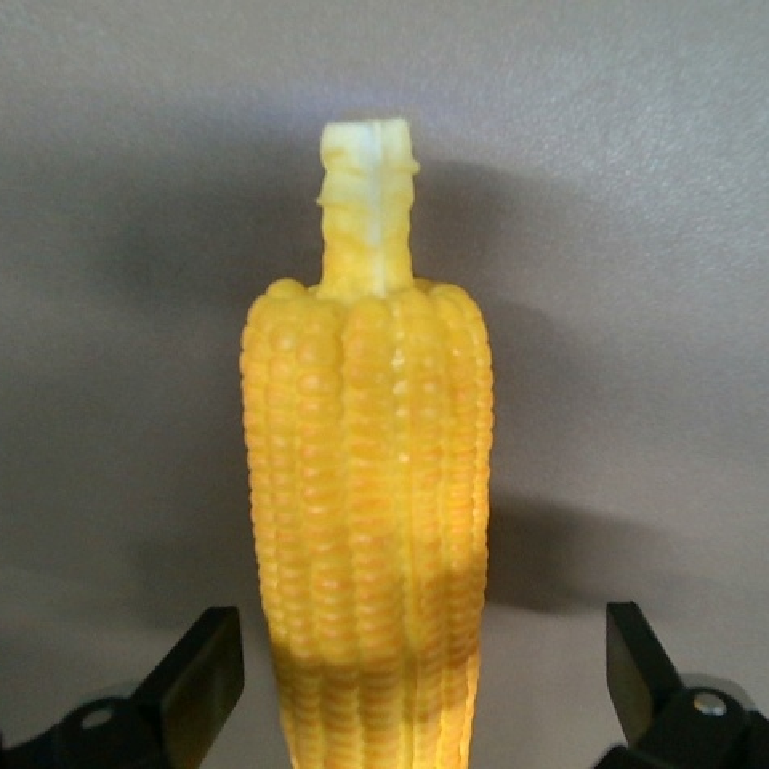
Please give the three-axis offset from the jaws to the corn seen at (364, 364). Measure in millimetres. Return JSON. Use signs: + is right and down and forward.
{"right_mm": -7, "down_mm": -70, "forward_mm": -48}
